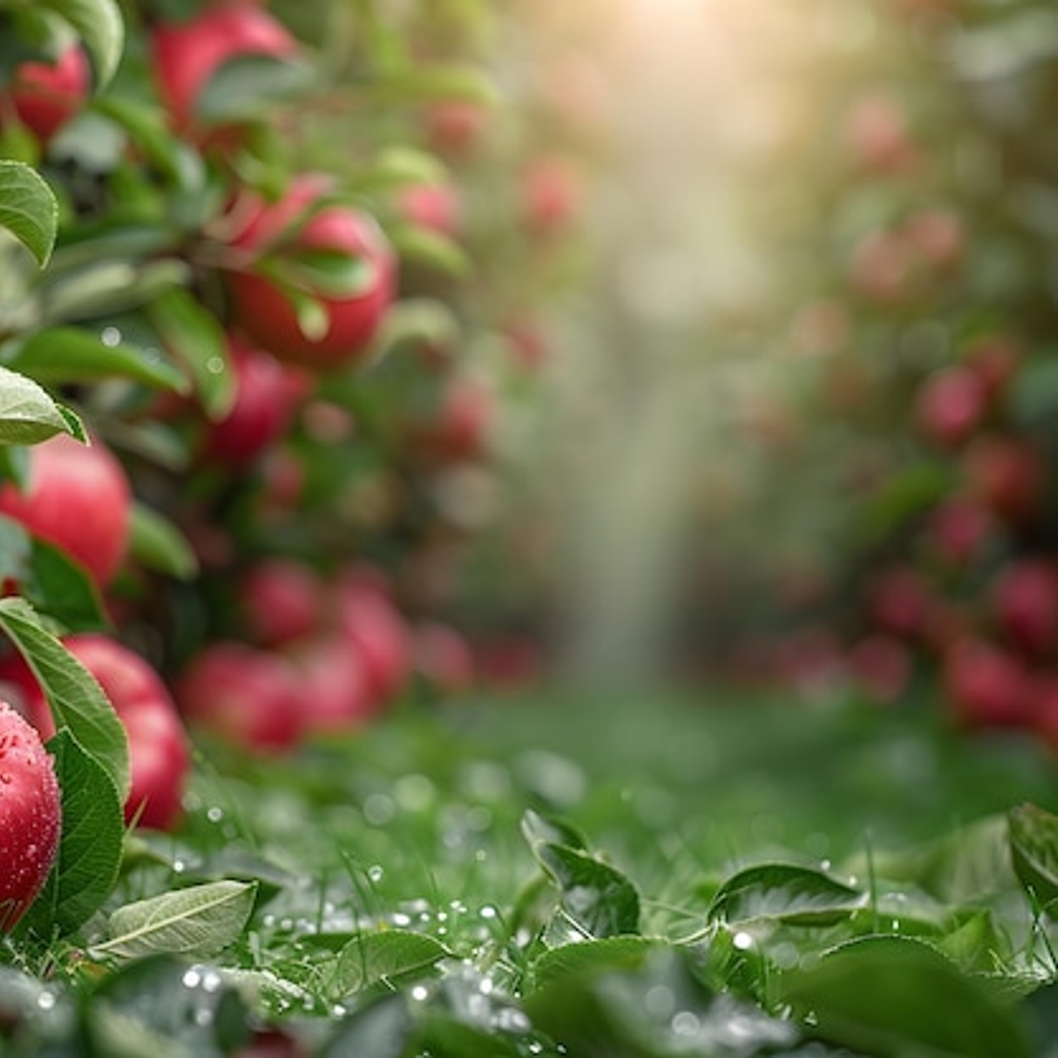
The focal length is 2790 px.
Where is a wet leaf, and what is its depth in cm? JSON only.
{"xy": [181, 922], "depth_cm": 70.9}
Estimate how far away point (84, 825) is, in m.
0.708
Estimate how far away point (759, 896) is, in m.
0.761
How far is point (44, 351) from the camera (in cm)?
88.2
